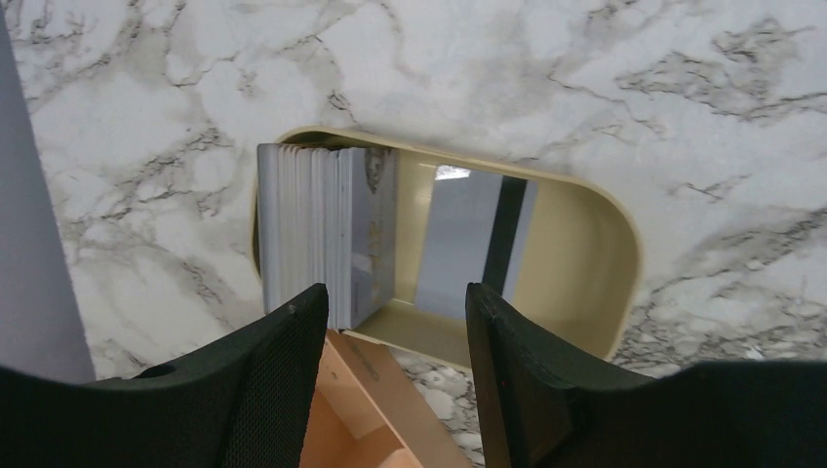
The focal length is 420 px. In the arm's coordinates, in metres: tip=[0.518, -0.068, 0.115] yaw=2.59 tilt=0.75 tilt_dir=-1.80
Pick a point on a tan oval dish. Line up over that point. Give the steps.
Tan oval dish: pixel (585, 253)
Going straight down, the gripper lands at: (451, 244)
Gap right in the image: about 0.072 m
Gap up in the image: about -0.002 m
Image right, in the arm's axes = (cos(yaw), sin(yaw)) = (cos(2.59), sin(2.59)) = (-0.852, 0.524)
Image up, in the arm's axes = (-sin(yaw), cos(yaw)) = (-0.524, -0.852)
Move = gap right * image right + gap up * image up = 0.072 * (-0.852, 0.524) + (-0.002) * (-0.524, -0.852) = (-0.060, 0.039) m
New position = tip + move = (0.518, -0.068) + (-0.060, 0.039) = (0.458, -0.029) m
Length of the move = sqrt((-0.060)^2 + 0.039^2) = 0.072 m
Already lined up (within 0.02 m)? 0.072 >= 0.02, so no
